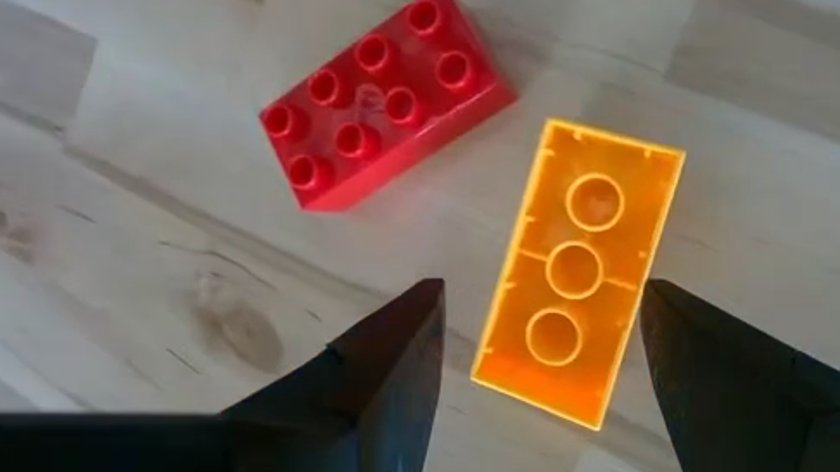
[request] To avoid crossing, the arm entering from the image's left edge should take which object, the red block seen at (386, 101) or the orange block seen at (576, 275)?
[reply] the red block
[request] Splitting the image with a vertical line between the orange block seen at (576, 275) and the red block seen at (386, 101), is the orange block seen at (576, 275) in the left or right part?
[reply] right
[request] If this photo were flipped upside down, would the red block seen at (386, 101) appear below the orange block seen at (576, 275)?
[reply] yes
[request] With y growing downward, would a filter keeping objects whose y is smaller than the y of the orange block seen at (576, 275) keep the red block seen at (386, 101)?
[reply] yes
